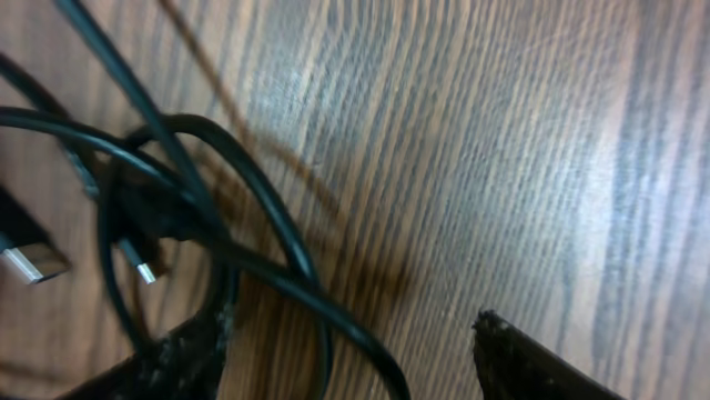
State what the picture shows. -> The picture shows a tangled black cable and metal-tipped connectors on a wood-grain surface, with dark gripper fingers at the bottom edge.
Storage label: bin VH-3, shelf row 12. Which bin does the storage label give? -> Bin VH-3
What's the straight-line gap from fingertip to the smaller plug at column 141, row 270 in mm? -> approximately 76 millimeters
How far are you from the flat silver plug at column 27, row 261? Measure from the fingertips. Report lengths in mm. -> approximately 109 millimeters
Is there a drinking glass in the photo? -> No, there is no drinking glass in the photo.
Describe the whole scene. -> A looped black cable lies on the left side of a brown surface with a striped wood grain, near connectors with silver metal tips. Blurry dark gripper fingers show at the bottom edge, and the right side of the surface is mostly bare.
